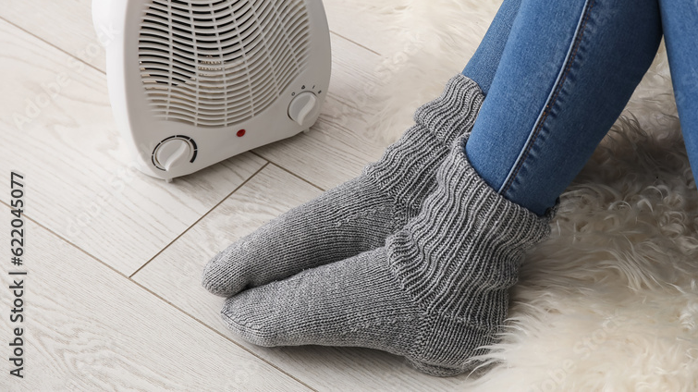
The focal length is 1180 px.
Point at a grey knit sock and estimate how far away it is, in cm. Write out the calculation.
Position in the image: (407, 281)
Opposite edges: (243, 339), (548, 226)
Apparent size = sqrt((548 - 243)**2 + (339 - 226)**2) = 325 px
Real size ~ 25.8 cm
Distance = focal length * real size / apparent size = 1180 * 25.8 / 325 = 93.7 cm
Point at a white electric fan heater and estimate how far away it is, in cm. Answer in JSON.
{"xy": [209, 32], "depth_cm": 101.0}
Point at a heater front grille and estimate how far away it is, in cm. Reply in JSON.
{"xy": [223, 42], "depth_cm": 102.2}
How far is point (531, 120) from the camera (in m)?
0.856
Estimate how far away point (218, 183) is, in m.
1.110
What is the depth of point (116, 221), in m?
1.070
